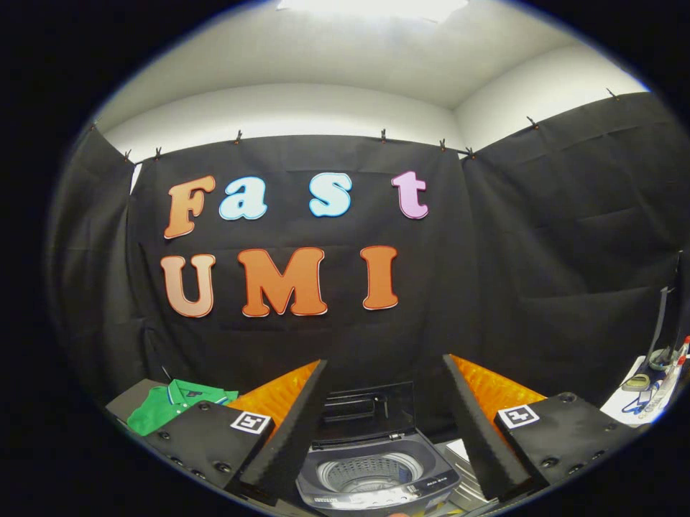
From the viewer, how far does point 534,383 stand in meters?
0.675

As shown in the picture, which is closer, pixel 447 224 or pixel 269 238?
pixel 269 238

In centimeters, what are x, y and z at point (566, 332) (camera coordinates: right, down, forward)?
(90.2, 35.4, 60.5)

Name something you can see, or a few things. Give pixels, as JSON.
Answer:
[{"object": "green shirt", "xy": [171, 406]}, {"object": "small washing machine", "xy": [378, 480]}]

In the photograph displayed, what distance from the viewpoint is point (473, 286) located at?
3.557 ft

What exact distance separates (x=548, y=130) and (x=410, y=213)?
97.3 cm

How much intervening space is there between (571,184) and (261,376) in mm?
1741

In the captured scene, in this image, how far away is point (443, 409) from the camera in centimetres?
95.9

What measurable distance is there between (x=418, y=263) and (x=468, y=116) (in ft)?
5.513

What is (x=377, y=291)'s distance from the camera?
3.318 feet

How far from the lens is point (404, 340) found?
3.239ft

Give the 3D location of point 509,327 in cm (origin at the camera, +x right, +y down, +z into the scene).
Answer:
(77.9, 38.1, 88.9)

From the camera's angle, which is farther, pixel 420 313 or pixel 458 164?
pixel 458 164

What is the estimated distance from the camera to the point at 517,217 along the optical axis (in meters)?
0.930

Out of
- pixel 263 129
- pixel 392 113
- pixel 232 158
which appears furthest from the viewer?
pixel 392 113

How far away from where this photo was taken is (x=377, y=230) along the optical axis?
1075 millimetres

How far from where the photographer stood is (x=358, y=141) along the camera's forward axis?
1.191 m

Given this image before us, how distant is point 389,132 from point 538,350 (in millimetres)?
1766
